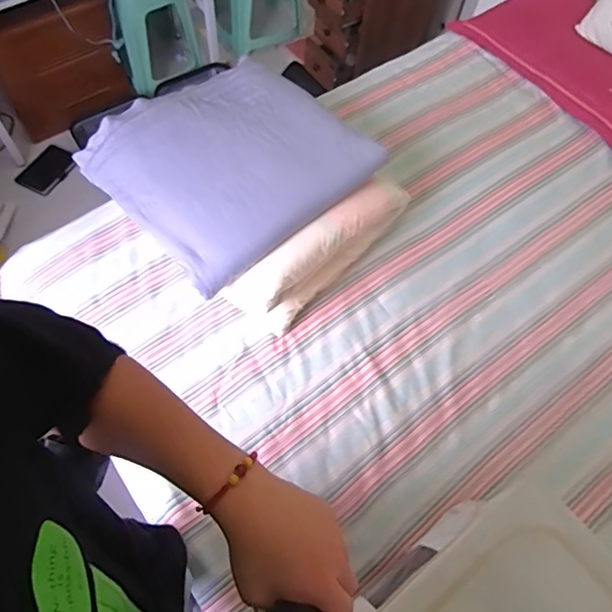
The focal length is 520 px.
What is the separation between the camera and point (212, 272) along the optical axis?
1.038 meters

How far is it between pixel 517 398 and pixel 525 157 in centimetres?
74.5

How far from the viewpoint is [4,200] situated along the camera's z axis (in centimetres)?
190.5

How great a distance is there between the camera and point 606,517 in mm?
1066

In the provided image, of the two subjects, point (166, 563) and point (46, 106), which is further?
point (46, 106)

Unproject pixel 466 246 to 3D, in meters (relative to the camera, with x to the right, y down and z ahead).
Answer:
(0.416, -0.155, 1.360)

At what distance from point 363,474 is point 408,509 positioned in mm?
110

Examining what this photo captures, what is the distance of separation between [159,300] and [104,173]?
310mm

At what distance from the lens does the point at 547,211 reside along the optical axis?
1.416 meters

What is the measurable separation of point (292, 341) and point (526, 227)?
0.698 m

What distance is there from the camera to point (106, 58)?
189.7 cm

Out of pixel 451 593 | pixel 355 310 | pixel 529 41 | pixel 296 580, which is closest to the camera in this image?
pixel 296 580

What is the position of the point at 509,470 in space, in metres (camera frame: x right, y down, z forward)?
(0.425, 0.342, 1.105)

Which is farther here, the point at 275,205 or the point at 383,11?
the point at 383,11

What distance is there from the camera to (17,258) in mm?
1271

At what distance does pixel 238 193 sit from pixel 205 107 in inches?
10.47

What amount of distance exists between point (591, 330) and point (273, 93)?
950 millimetres

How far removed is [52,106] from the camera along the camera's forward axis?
1991 millimetres

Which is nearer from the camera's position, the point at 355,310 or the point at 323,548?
the point at 323,548

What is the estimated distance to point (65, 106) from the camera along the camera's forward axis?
6.605 feet

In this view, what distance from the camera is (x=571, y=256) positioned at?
1349mm

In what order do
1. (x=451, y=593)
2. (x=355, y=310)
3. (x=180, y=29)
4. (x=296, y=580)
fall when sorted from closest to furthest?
(x=296, y=580) < (x=451, y=593) < (x=355, y=310) < (x=180, y=29)

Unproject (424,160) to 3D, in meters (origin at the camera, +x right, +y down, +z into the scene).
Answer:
(0.337, -0.414, 1.489)
